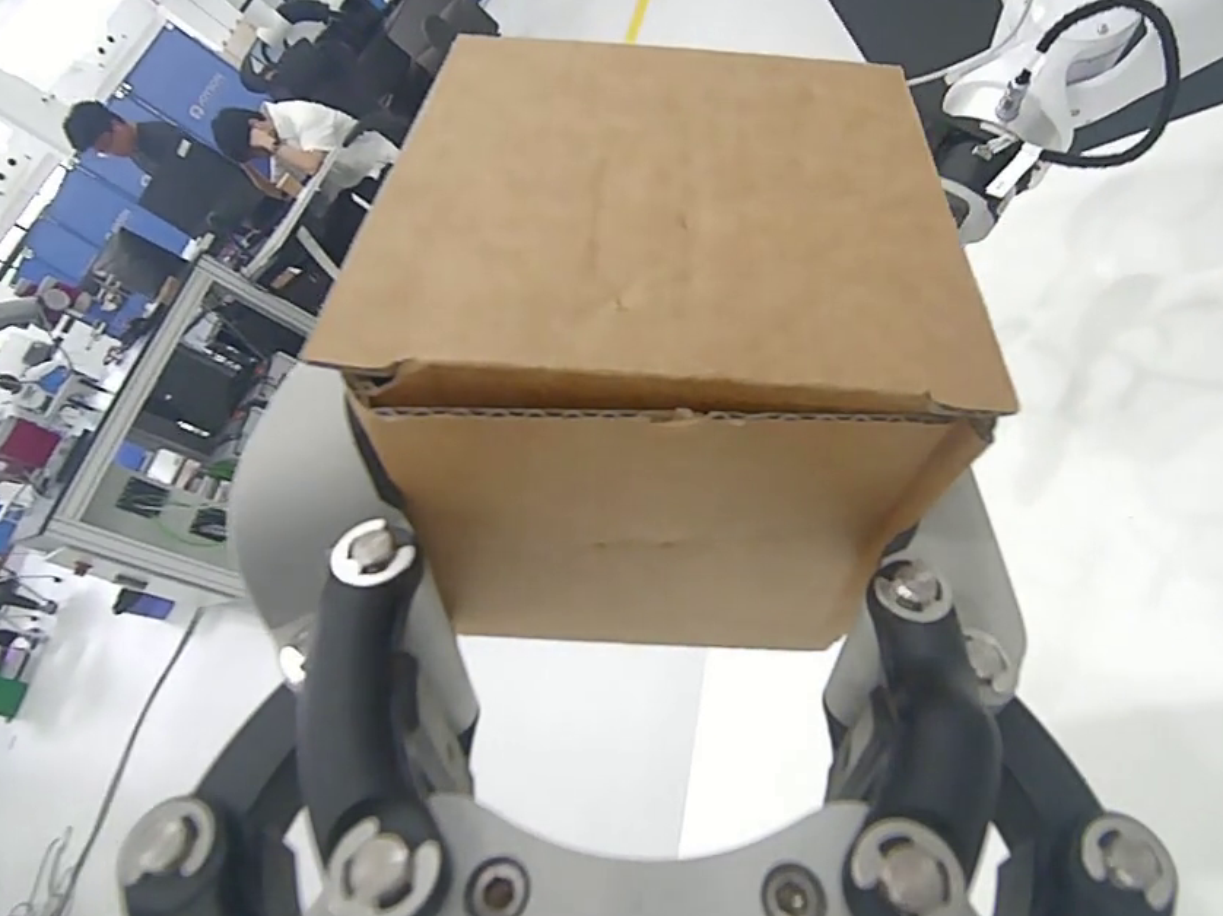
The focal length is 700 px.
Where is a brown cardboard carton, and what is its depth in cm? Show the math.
Position in the image: (657, 327)
Opposite edges: (317, 326), (1003, 366)
Apparent size = √((1003 - 317)² + (366 - 326)²) = 687 px
Real size ≈ 8.2 cm
Distance from the camera = focal length × real size / apparent size = 700 × 8.2 / 687 = 8.4 cm
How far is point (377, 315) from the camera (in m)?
0.08
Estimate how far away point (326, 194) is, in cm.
314.9
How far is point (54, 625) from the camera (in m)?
5.49
